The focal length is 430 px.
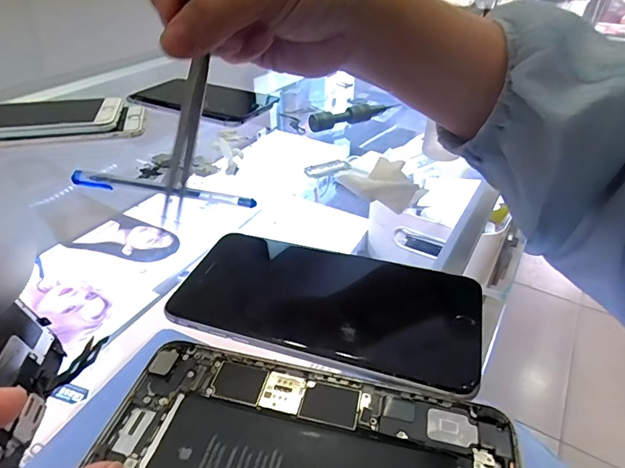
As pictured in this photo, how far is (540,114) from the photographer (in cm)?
21.5

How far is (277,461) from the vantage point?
0.160 meters

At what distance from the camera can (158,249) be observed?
62.9 cm

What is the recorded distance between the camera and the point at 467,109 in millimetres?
255

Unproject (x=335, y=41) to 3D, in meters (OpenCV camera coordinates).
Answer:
(0.011, -0.097, 0.215)

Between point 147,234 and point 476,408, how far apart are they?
0.585 metres

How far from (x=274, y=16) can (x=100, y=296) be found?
0.463 metres

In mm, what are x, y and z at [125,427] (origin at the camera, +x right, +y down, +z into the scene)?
(-76, 79, 174)

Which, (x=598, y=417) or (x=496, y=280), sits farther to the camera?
(x=598, y=417)

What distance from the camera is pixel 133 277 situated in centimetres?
57.6

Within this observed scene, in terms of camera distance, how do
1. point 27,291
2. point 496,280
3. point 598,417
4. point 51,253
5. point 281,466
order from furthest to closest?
point 598,417
point 496,280
point 51,253
point 27,291
point 281,466

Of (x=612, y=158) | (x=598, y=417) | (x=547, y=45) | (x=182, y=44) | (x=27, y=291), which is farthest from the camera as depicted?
(x=598, y=417)

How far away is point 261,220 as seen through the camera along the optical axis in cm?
71.0

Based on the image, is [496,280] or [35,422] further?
[496,280]

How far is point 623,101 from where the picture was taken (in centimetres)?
21.8

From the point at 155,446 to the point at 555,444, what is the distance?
127.9 cm

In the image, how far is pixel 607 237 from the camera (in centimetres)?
27.8

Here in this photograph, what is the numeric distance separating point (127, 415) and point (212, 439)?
4.0cm

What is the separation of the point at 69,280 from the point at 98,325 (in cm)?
9.9

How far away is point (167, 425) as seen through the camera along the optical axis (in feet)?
0.573

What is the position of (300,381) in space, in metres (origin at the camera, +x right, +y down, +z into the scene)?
(-0.005, 0.065, 0.190)

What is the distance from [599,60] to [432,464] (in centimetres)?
23.1

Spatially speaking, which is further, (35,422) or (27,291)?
(27,291)
